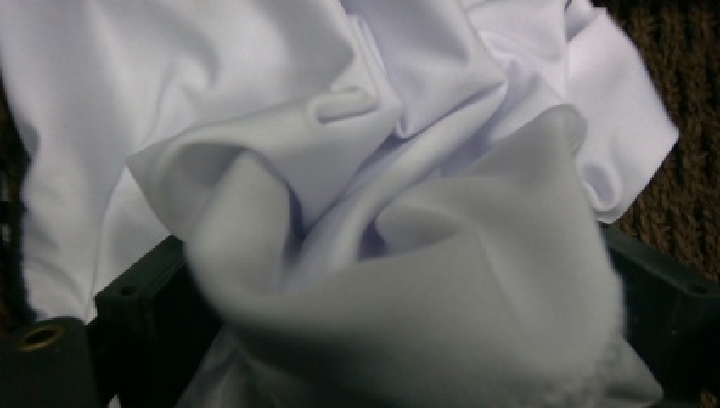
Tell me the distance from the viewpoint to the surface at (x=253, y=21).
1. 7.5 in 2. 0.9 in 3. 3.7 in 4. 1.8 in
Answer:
3
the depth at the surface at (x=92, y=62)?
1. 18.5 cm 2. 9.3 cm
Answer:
2
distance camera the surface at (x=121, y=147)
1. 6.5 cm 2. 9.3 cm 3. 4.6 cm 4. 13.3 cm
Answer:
2
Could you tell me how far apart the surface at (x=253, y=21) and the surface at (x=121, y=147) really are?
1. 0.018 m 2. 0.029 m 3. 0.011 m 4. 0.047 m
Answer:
4
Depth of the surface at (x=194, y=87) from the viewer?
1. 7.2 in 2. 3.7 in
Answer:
2
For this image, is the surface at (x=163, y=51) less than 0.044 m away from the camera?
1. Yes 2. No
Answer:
2
